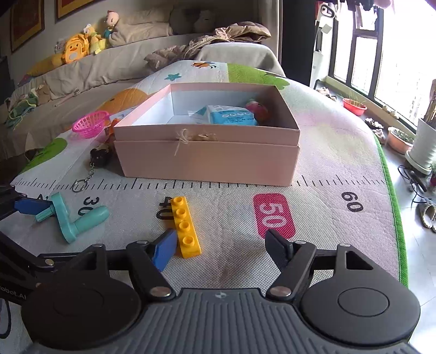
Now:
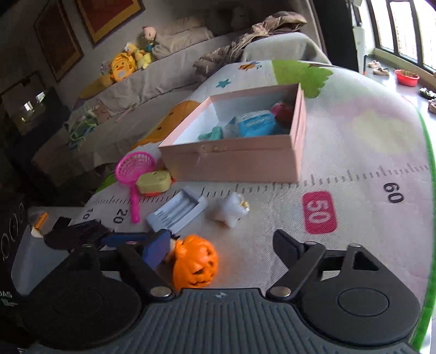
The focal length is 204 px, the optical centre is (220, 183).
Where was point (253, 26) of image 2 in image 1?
[216, 29]
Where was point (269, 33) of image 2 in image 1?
[230, 39]
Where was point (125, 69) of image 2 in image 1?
[77, 51]
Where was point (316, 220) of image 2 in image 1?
[271, 224]
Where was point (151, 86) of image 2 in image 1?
[98, 73]
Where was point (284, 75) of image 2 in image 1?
[239, 78]
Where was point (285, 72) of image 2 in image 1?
[241, 76]
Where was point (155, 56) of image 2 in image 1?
[110, 43]
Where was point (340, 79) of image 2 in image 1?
[296, 91]
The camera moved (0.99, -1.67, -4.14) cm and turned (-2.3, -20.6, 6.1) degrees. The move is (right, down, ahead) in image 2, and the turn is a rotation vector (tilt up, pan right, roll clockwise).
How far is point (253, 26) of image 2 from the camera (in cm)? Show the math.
Same point in image 1: (216, 29)
Lens distortion: too large to triangulate
Depth by eye ≈ 70.4 cm
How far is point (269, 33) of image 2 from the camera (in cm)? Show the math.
Same point in image 1: (230, 39)
Lens distortion: too large to triangulate
Depth by eye ≈ 68.1 cm
